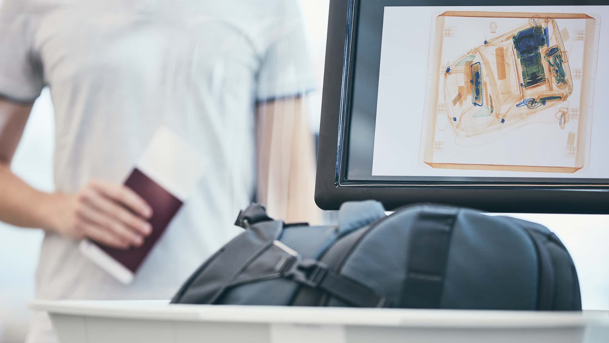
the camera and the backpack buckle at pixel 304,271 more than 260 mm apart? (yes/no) yes
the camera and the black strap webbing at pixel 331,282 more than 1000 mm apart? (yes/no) no
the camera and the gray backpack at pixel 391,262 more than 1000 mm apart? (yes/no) no
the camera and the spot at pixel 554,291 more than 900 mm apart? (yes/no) no
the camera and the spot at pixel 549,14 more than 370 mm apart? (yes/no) yes
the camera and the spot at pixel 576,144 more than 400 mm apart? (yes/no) yes
